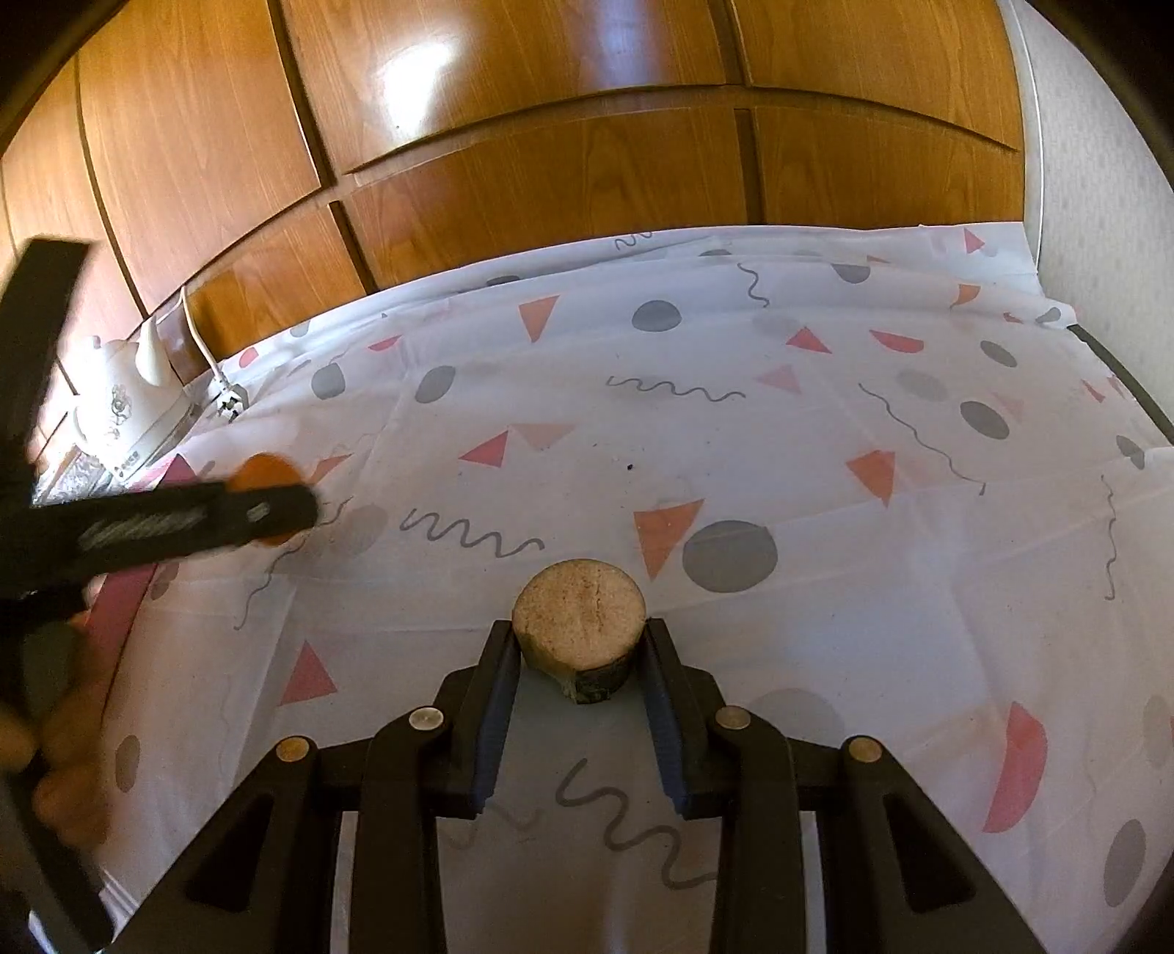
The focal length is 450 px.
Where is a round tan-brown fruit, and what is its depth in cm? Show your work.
Location: (580, 610)
Edges: (541, 671), (626, 574)
Span in the image = √((626 - 541)² + (671 - 574)²) = 129 px
Real span ≈ 3.2 cm
Depth = focal length × real span / span in the image = 450 × 3.2 / 129 = 11.2 cm
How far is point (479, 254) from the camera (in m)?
0.37
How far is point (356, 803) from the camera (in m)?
0.06
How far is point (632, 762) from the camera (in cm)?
9.8
